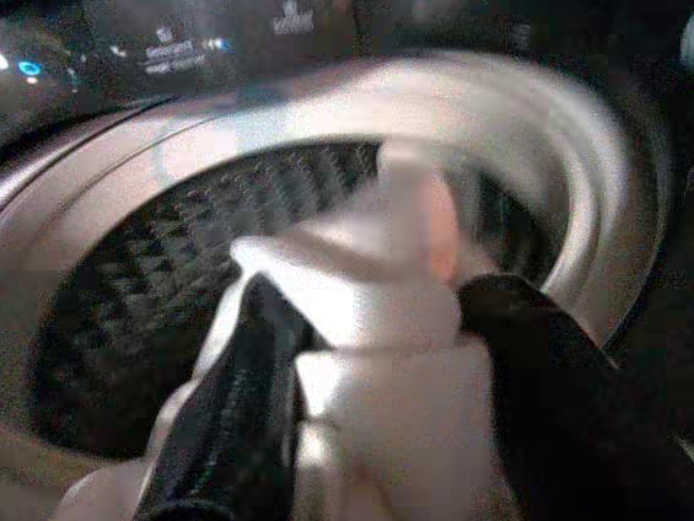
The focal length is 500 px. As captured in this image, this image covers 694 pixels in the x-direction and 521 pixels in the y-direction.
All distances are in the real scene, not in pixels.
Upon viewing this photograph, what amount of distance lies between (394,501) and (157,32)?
13.79 inches

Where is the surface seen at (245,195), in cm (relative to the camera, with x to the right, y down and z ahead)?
(-9.3, -5.9, 45.7)

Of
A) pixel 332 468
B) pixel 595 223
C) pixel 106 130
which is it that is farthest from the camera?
pixel 106 130

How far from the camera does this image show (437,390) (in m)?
0.064

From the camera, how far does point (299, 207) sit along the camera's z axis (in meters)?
0.457

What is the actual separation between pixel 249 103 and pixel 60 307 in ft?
0.722

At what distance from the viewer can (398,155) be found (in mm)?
427

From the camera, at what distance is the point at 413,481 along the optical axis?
0.203 feet

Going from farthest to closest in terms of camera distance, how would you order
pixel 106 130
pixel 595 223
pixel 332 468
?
pixel 106 130
pixel 595 223
pixel 332 468

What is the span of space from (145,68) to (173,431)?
345 mm

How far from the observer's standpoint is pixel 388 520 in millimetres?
61

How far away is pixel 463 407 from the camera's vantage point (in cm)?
6.4

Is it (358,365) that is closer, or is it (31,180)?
(358,365)

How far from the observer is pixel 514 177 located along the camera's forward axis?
0.369m

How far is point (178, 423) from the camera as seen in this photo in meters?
0.061

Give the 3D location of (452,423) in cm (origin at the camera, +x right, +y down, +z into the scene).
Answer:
(1.4, 2.1, 6.3)

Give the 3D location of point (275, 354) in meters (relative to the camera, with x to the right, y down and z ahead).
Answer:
(-0.009, 0.012, 0.066)

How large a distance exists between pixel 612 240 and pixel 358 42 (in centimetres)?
22.3

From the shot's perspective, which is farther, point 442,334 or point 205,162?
point 205,162

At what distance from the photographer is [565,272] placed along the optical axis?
10.54 inches

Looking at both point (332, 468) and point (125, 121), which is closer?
point (332, 468)

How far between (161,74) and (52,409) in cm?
25.3
